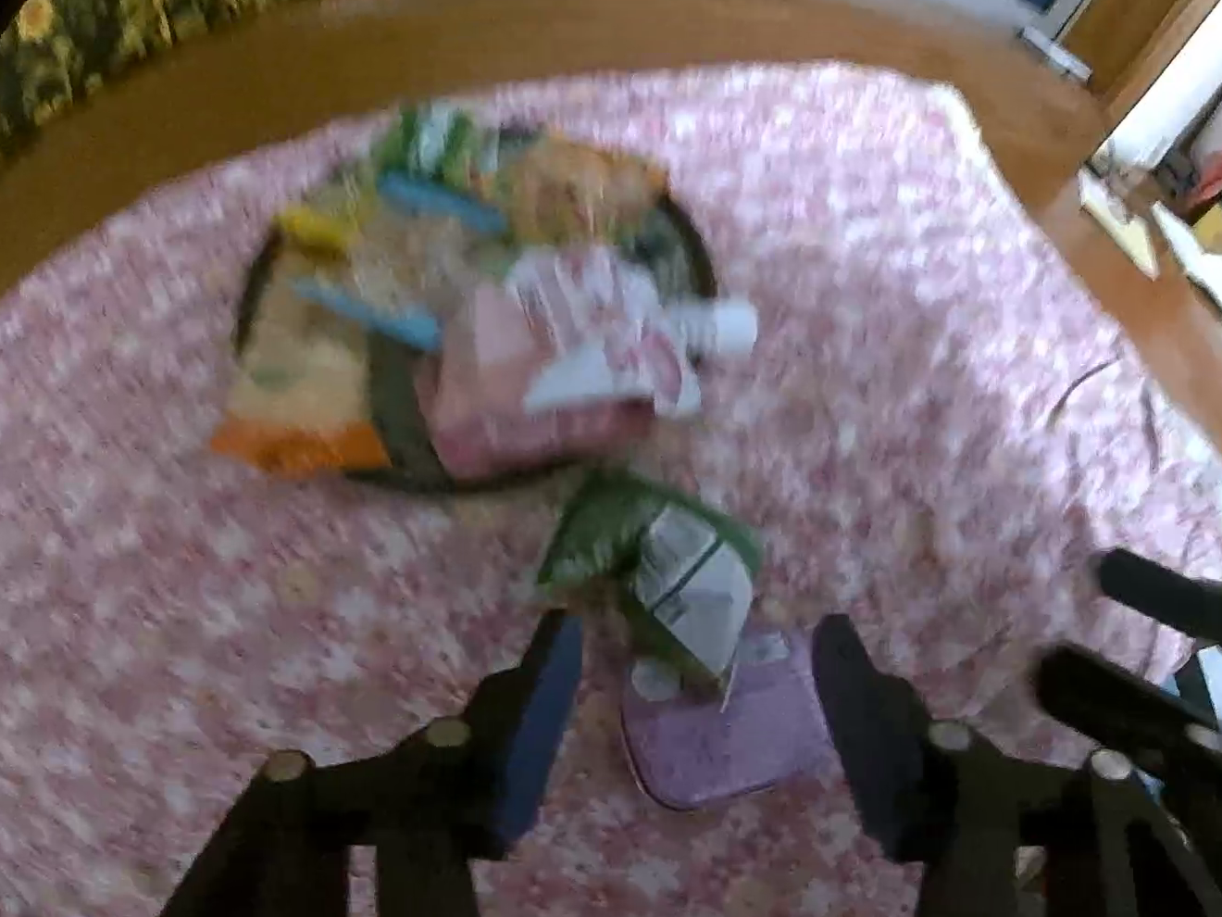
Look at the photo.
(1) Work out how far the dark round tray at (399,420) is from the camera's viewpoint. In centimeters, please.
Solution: 14.1
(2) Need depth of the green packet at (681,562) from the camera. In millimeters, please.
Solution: 135
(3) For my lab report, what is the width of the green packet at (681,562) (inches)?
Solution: 1.4
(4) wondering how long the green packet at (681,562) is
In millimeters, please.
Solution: 53
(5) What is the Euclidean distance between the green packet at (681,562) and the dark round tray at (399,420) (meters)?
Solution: 0.086
